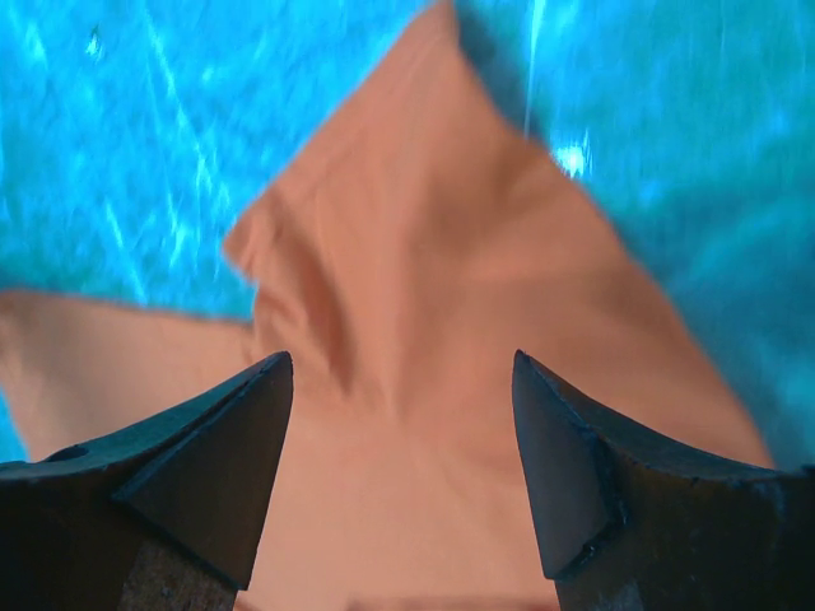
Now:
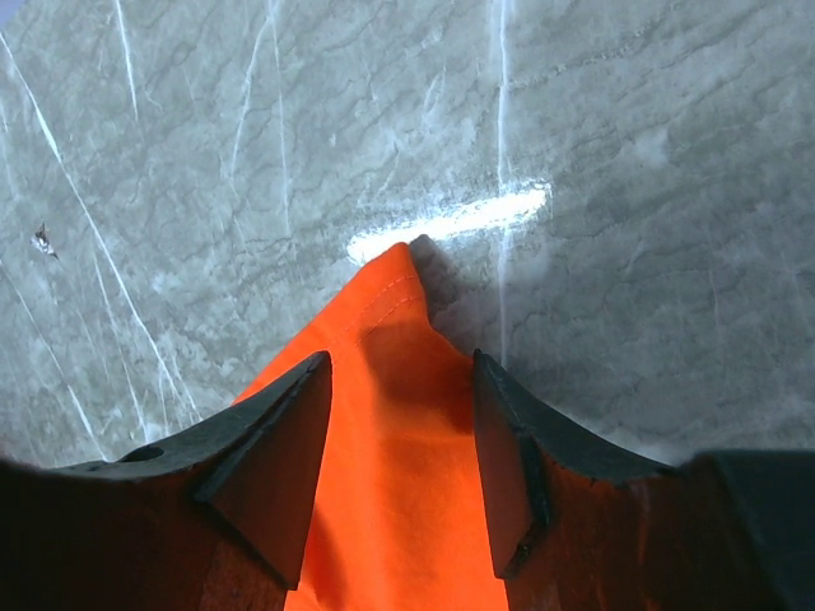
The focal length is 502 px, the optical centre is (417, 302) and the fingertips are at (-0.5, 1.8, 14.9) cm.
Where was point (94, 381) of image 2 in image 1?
[132, 190]
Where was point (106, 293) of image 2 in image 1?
[154, 95]
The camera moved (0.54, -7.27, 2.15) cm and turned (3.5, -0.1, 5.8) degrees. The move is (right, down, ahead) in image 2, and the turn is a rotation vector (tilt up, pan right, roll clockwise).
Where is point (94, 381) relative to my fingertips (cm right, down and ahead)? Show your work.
Same point in image 1: (132, 190)
Lens distortion: small
Without the rotation = (132, 190) rotated by (-3.5, 0.1, -5.8) degrees = (128, 251)
Disparity in y = 251 - 381 = -130 px
Pixels from centre = 251 - 302 = -51 px
Depth = (focal length · move down - pixels from centre · move ahead) / disparity = (502 · (-7.27) - (-51) · 2.15) / (-130) = (-3649.54 - (-109.65)) / (-130) = -3539.89 / (-130) = 27.2 cm
Right of the camera ≈ -17.7 cm
Down from the camera ≈ 4.3 cm
From the fingertips = (right, down, depth) - fingertips = (-17.7, 4.3, 27.2) - (-0.5, 1.8, 14.9) = (-17.2, 2.5, 12.3) cm
Between the fingers? no
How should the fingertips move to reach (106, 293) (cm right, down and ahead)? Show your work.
Same point in image 1: (154, 95)
Lens distortion: small
Without the rotation = (154, 95) rotated by (-3.5, 0.1, -5.8) degrees = (143, 157)
Disparity in y = 157 - 293 = -136 px
Pixels from centre = 157 - 302 = -145 px
Depth = (focal length · move down - pixels from centre · move ahead) / disparity = (502 · (-7.27) - (-145) · 2.15) / (-136) = (-3649.54 - (-311.75)) / (-136) = -3337.79 / (-136) = 24.5 cm
Right of the camera ≈ -15.4 cm
Down from the camera ≈ -0.5 cm
From the fingertips = (right, down, depth) - fingertips = (-15.4, -0.5, 24.5) - (-0.5, 1.8, 14.9) = (-14.9, -2.3, 9.6) cm
Between the fingers? no
